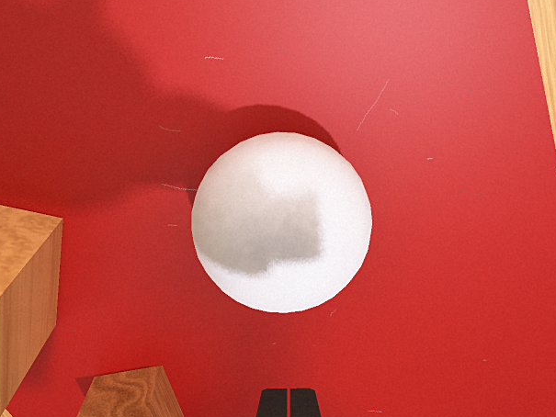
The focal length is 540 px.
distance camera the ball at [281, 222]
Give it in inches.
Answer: 6.6 in.
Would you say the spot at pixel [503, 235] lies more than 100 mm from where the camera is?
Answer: Yes.
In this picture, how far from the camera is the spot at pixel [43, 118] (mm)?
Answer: 219 mm.
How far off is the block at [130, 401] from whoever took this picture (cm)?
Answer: 25.9 cm.
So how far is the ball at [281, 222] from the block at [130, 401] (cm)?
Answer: 14.7 cm.
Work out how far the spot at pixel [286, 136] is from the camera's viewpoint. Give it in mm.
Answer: 187 mm.
